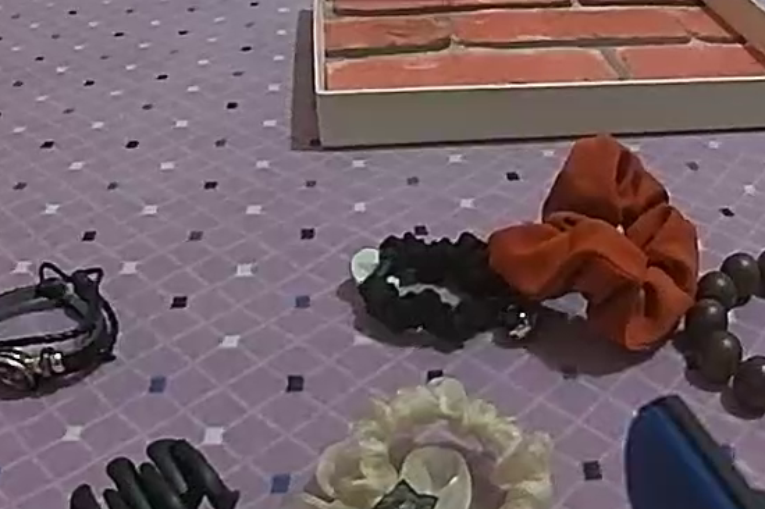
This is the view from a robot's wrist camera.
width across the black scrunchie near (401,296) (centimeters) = 6.3
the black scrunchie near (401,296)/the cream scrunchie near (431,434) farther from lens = black scrunchie
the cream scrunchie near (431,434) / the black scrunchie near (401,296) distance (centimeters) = 7.6
